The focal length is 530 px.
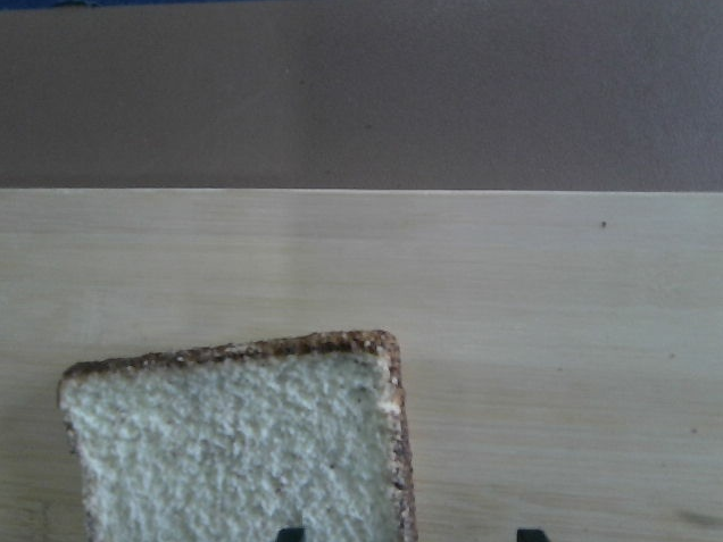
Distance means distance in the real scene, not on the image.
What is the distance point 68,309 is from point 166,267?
0.04m

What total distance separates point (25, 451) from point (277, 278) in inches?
4.23

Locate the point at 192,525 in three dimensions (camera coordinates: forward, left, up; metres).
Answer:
(0.172, 0.055, -0.083)

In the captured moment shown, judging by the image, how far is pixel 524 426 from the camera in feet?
0.53

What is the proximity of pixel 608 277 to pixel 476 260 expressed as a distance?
40 mm

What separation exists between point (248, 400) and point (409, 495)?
0.191 ft

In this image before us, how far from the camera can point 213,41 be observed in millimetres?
189

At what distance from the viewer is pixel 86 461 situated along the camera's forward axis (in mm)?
173

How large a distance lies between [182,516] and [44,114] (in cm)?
15.5

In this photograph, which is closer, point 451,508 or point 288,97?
point 451,508

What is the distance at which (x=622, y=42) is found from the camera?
0.562 ft

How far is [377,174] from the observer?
0.598 feet

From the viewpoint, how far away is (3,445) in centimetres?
18.3

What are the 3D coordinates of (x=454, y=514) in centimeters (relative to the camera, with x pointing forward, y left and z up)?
(16.4, -2.9, -7.6)

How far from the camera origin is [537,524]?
0.528ft

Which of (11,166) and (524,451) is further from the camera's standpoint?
(11,166)

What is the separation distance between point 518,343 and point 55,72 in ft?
0.64

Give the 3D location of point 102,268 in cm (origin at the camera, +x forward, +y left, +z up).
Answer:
(18.0, 8.8, 0.1)

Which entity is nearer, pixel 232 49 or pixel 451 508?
pixel 451 508

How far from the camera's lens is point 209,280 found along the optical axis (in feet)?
0.58

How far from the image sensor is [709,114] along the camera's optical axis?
0.17 meters
